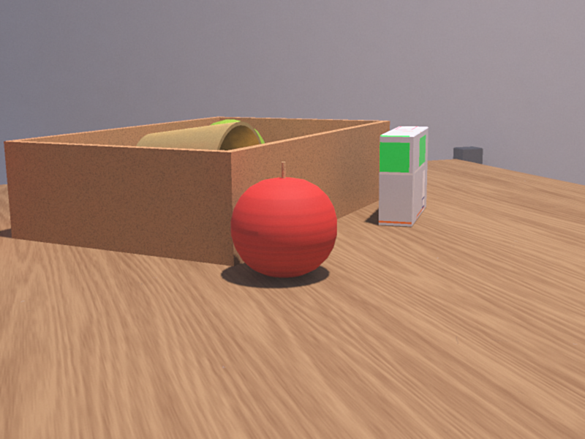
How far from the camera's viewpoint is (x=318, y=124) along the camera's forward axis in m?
0.767

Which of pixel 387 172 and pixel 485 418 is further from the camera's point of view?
pixel 387 172

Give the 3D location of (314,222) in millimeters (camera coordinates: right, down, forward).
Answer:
(13, 2, 438)

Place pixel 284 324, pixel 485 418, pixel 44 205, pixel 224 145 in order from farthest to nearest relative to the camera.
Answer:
pixel 224 145 → pixel 44 205 → pixel 284 324 → pixel 485 418

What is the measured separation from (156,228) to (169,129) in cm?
24.5

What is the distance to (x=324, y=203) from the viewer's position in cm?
44.9

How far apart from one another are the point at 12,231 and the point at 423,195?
0.346m

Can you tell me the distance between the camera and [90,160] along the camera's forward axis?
53.1 cm

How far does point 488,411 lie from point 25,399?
179 mm

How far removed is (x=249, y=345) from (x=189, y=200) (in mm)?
170

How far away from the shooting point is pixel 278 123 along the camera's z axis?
788 millimetres

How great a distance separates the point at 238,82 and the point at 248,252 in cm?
386.4

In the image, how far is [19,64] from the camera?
203.11 inches

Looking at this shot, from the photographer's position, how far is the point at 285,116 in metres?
4.093

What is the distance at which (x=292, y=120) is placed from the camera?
78.0cm

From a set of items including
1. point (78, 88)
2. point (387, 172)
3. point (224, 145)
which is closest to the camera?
point (387, 172)

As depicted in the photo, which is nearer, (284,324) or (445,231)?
(284,324)

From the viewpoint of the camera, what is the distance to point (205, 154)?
1.595ft

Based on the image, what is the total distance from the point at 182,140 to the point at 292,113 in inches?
137.74

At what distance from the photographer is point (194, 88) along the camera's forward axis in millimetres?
4389

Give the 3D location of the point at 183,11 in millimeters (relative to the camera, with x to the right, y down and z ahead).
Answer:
(-627, -1201, 4335)

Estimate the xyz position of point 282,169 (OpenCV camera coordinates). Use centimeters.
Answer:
(-0.6, -3.1, 45.7)
